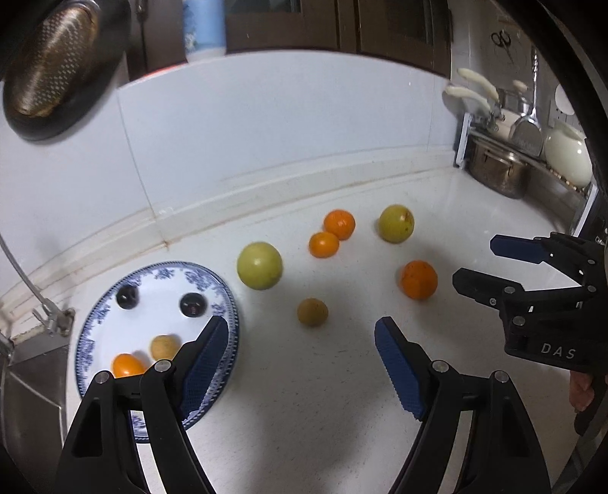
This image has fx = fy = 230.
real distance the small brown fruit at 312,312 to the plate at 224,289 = 95 millimeters
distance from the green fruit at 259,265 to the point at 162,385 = 171 millimeters
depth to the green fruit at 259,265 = 225 millimeters
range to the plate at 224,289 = 231 millimeters
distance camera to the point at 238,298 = 238 millimeters
